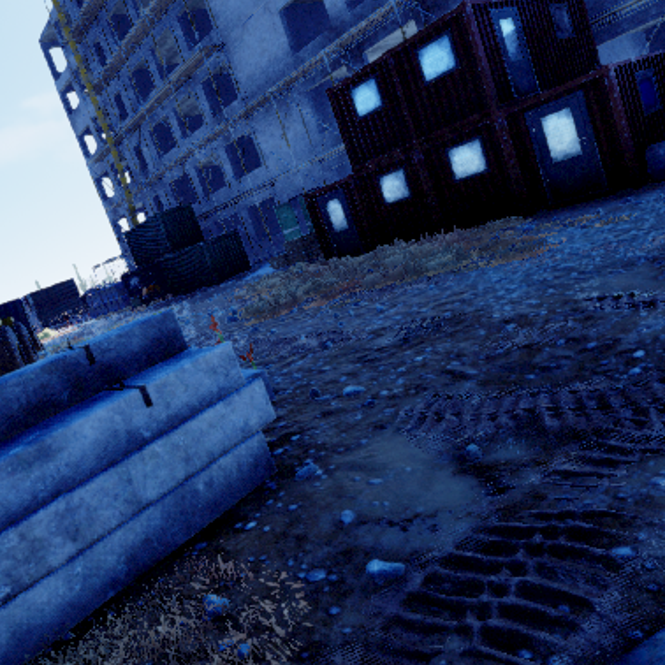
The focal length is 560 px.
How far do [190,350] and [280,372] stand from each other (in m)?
3.11

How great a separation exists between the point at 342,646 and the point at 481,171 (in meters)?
13.9

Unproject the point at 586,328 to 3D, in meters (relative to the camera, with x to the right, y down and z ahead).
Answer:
(2.37, -0.05, 5.78)

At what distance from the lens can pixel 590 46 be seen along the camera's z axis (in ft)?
57.2

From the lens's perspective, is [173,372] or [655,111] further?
[655,111]

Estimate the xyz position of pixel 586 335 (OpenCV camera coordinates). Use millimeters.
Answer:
(2323, 19, 5668)

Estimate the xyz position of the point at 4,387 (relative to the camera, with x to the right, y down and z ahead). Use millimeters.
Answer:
(-2344, 396, 3726)

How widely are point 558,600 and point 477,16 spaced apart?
14.3 meters

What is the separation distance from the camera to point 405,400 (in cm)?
531

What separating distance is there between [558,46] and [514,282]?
36.8 feet

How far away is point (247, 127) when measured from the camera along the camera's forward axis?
32008 mm

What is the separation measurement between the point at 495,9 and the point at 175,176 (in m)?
29.3

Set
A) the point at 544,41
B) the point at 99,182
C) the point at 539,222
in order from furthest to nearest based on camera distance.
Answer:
the point at 99,182, the point at 544,41, the point at 539,222

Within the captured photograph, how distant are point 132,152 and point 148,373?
140ft

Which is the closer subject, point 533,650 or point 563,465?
point 533,650

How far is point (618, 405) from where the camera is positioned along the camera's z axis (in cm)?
404

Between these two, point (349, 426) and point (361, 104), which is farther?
point (361, 104)

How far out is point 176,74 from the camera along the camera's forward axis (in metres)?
32.0

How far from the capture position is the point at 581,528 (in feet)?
9.63

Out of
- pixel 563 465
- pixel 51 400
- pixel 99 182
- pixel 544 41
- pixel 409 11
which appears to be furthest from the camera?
pixel 99 182

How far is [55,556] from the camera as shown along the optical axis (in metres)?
3.28

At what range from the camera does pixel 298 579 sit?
3207mm

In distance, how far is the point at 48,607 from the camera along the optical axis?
3.22m
